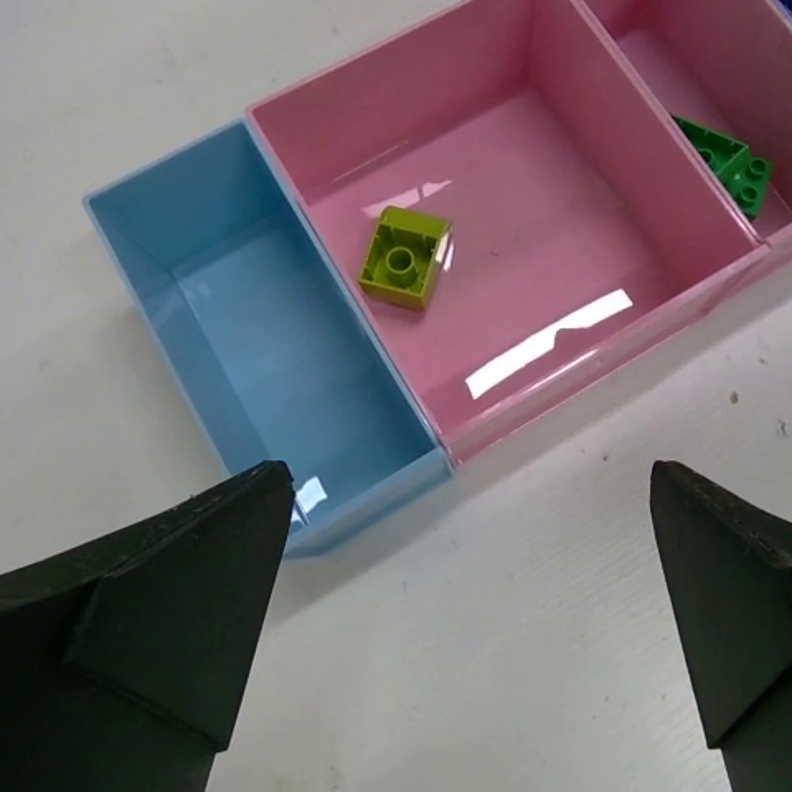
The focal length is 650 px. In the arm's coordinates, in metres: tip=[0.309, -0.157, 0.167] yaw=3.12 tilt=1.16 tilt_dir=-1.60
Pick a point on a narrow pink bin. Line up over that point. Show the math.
Narrow pink bin: at (499, 119)
Going straight down, the gripper lands at: (481, 530)
Offset right in the image: about 0.011 m
Offset up in the image: about 0.214 m
Image right, in the arm's axes = (cos(yaw), sin(yaw)) = (cos(3.12), sin(3.12)) = (-1.000, 0.022)
Image up, in the arm's axes = (-sin(yaw), cos(yaw)) = (-0.022, -1.000)
Move = offset right * image right + offset up * image up = 0.011 * (-1.000, 0.022) + 0.214 * (-0.022, -1.000) = (-0.016, -0.214) m
Target = tip + move = (0.309, -0.157) + (-0.016, -0.214) = (0.293, -0.371) m
Length of the move = sqrt((-0.016)^2 + (-0.214)^2) = 0.215 m
Lined up already (within 0.02 m)? 0.215 >= 0.02, so no
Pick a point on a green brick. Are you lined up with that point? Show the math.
Green brick: at (411, 240)
Going straight down, the gripper lands at: (481, 530)
Offset right in the image: about -0.032 m
Offset up in the image: about 0.134 m
Image right, in the arm's axes = (cos(yaw), sin(yaw)) = (cos(3.12), sin(3.12)) = (-1.000, 0.022)
Image up, in the arm's axes = (-sin(yaw), cos(yaw)) = (-0.022, -1.000)
Move = offset right * image right + offset up * image up = -0.032 * (-1.000, 0.022) + 0.134 * (-0.022, -1.000) = (0.029, -0.135) m
Target = tip + move = (0.309, -0.157) + (0.029, -0.135) = (0.338, -0.292) m
Length of the move = sqrt(0.029^2 + (-0.135)^2) = 0.138 m
Lined up (within 0.02 m)? 0.138 >= 0.02, so no
